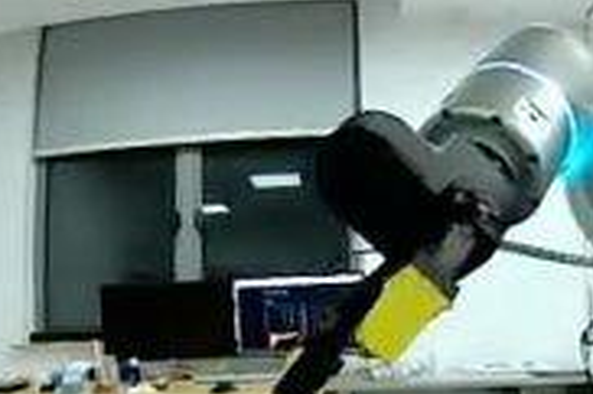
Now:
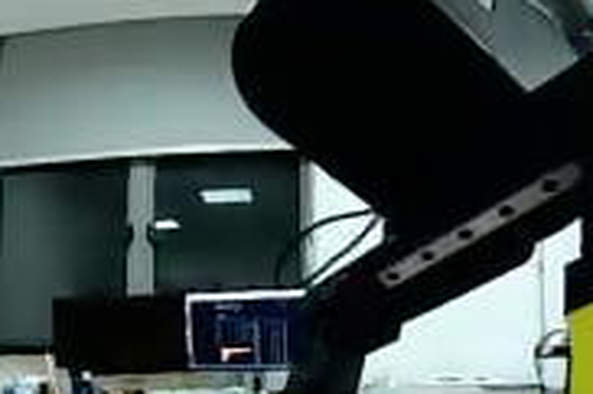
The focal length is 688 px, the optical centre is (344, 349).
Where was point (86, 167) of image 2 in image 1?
[133, 154]
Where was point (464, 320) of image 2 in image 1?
[509, 307]
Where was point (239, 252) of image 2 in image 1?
[289, 235]
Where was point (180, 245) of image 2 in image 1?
[230, 230]
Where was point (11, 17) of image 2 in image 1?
[53, 8]
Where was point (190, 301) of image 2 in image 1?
[237, 287]
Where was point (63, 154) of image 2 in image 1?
[110, 142]
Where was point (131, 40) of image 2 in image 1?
[175, 28]
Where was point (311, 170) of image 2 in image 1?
hidden
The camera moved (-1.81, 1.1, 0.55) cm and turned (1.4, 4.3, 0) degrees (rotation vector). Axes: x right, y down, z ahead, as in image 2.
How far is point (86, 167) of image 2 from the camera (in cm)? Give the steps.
In image 1: (133, 154)
Lens distortion: too large to triangulate
Estimated depth ~ 304.5 cm
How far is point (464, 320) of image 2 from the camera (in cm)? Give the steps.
In image 1: (509, 307)
Lens distortion: small
With the camera's turn undone = (509, 307) rotated by (-1.4, -4.3, 0) degrees = (455, 324)
Disparity in x = 455 - 464 = -9 px, too small to triangulate
Estimated depth ~ 296.6 cm
